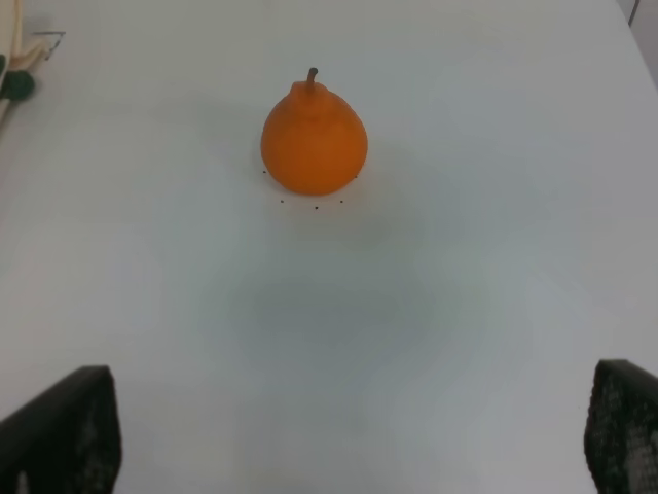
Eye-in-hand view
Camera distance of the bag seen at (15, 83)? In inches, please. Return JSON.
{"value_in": 20.7}
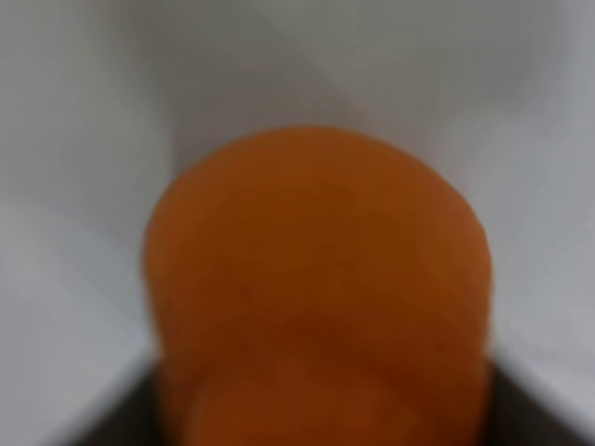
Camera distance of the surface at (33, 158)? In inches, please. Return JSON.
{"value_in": 5.7}
